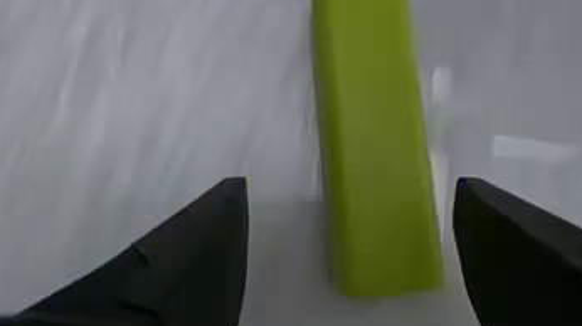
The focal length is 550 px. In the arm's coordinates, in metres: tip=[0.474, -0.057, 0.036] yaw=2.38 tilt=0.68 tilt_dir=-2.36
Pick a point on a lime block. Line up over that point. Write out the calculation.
Lime block: pixel (377, 131)
Where the gripper would land: (334, 225)
Gap right in the image ≈ 0.011 m
Gap up in the image ≈ 0.023 m
Image right, in the arm's axes = (cos(yaw), sin(yaw)) = (cos(2.38), sin(2.38)) = (-0.724, 0.690)
Image up, in the arm's axes = (-sin(yaw), cos(yaw)) = (-0.690, -0.724)
Move = gap right × image right + gap up × image up = 0.011 × (-0.724, 0.690) + 0.023 × (-0.690, -0.724) = (-0.024, -0.009) m
Goal = tip + move = (0.474, -0.057) + (-0.024, -0.009) = (0.450, -0.066) m
Length of the move = √((-0.024)² + (-0.009)²) = 0.026 m
Lined up already (within 0.02 m)? 0.026 ≥ 0.02, so no
